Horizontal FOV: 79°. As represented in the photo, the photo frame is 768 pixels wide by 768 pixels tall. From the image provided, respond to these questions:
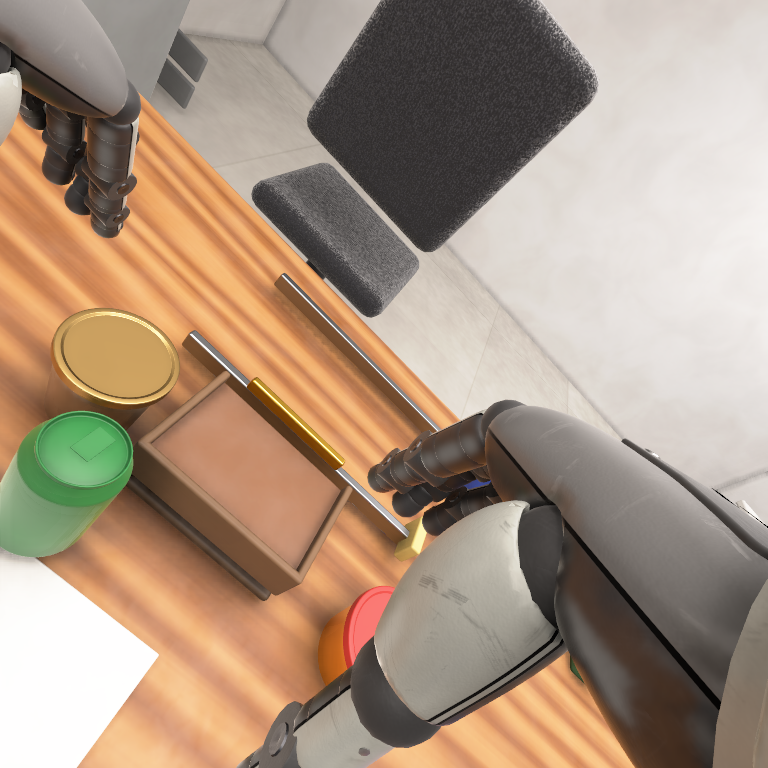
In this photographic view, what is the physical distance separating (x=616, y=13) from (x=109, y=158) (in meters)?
3.275

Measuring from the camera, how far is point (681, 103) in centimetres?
258.4

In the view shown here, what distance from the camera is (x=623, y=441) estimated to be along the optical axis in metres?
0.088

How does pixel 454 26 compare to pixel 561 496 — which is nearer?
pixel 561 496

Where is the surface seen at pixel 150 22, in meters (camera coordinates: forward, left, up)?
(1.530, 0.762, 1.180)

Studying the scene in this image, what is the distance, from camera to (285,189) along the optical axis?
1266mm

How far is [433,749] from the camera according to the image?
480mm

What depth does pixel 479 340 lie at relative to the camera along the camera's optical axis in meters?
2.927

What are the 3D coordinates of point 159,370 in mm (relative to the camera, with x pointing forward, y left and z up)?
(401, 192, 12)

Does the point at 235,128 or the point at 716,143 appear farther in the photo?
the point at 716,143

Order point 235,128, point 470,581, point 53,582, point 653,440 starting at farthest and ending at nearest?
point 653,440, point 235,128, point 53,582, point 470,581

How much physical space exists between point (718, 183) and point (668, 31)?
0.857 metres

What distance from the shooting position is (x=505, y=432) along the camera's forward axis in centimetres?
10.1

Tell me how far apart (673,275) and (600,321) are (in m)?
0.516

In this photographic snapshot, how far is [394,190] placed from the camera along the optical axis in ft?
3.586

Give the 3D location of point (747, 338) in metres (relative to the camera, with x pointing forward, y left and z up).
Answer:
(3.070, -2.381, 0.298)

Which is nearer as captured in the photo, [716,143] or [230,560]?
[230,560]

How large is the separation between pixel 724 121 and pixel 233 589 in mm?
3345

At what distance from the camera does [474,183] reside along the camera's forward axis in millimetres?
1029

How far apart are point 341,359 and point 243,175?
1.814 metres

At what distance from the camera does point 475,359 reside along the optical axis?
2.748 meters

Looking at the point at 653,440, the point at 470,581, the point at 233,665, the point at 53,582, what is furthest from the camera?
the point at 653,440

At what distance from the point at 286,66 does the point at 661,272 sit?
2831 mm
